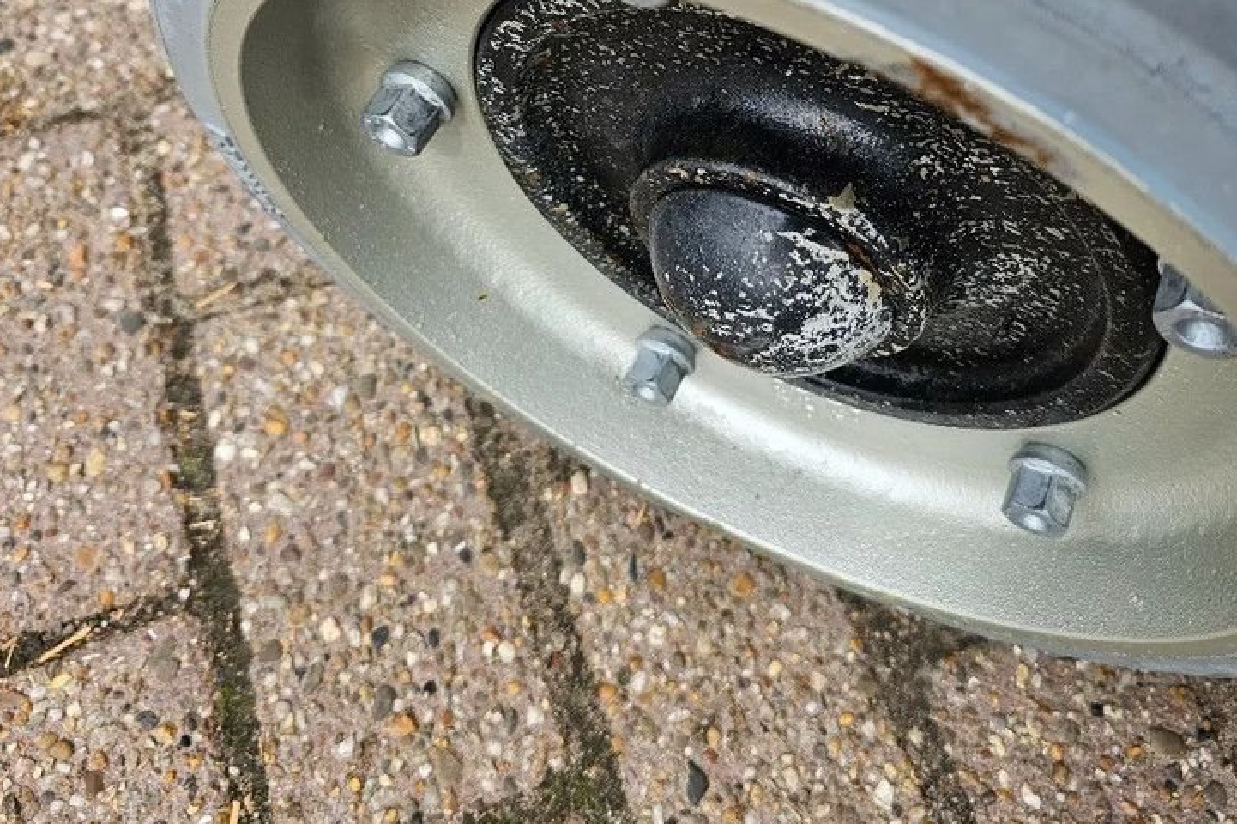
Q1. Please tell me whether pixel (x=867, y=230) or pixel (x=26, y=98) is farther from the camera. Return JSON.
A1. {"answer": "pixel (x=26, y=98)"}

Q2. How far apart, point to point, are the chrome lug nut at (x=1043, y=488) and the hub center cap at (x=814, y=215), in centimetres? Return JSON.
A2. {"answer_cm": 10.4}

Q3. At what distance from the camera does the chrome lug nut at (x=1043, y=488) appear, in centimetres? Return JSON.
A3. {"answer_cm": 56.3}

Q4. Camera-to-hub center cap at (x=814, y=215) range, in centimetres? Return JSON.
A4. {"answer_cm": 50.9}

